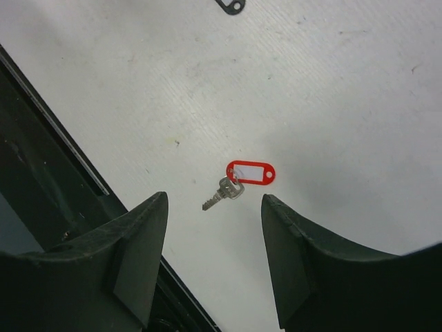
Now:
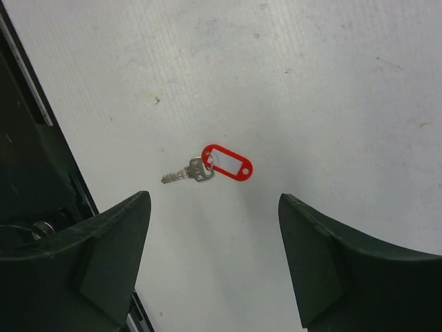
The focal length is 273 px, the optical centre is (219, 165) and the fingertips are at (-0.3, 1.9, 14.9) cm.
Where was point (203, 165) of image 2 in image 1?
[231, 182]
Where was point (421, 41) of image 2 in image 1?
[373, 2]
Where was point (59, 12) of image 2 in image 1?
[92, 107]
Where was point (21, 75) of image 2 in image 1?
[80, 164]
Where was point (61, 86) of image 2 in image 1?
[107, 161]
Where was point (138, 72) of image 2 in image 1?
[156, 127]
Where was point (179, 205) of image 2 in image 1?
[225, 225]
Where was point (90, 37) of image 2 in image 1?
[116, 116]
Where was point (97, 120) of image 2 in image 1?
[138, 176]
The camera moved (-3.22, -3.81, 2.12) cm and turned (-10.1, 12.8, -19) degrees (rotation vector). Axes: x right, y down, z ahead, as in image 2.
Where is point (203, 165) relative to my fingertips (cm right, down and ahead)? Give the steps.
In image 1: (231, 182)
Lens distortion: small
Corrected for the turn = (231, 182) rotated by (10.1, -12.8, 19) degrees = (172, 127)
Disparity in y = 127 - 165 = -38 px
Pixels from centre = 127 - 165 = -38 px
Depth = (focal length * move down - pixels from centre * move ahead) / disparity = (273 * (-3.81) - (-38) * 2.12) / (-38) = (-1040.13 - (-80.56)) / (-38) = -959.57 / (-38) = 25.3 cm
Right of the camera = (x - centre x) * depth / focal length = (203 - 219) * 25.3 / 273 = -1.5 cm
Down from the camera = (y - centre y) * depth / focal length = (165 - 165) * 25.3 / 273 = 0.0 cm
From the fingertips = (right, down, depth) - fingertips = (-1.5, 0.0, 25.3) - (-0.3, 1.9, 14.9) = (-1.2, -1.9, 10.4) cm
Would closing now pinch that exact spot? no
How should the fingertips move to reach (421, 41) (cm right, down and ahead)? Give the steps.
In image 1: (373, 2)
Lens distortion: small
Corrected for the turn = (373, 2) rotated by (10.1, -12.8, 19) degrees = (363, 6)
Disparity in x = 363 - 421 = -58 px
Pixels from centre = 363 - 219 = 144 px
Depth = (focal length * move right - pixels from centre * move ahead) / disparity = (273 * (-3.22) - 144 * 2.12) / (-58) = (-879.06 - 305.28) / (-58) = -1184.34 / (-58) = 20.4 cm
Right of the camera ~ 15.4 cm
Down from the camera ~ -9.3 cm
From the fingertips = (right, down, depth) - fingertips = (15.4, -9.3, 20.4) - (-0.3, 1.9, 14.9) = (15.7, -11.2, 5.5) cm
Would closing now pinch that exact spot? no
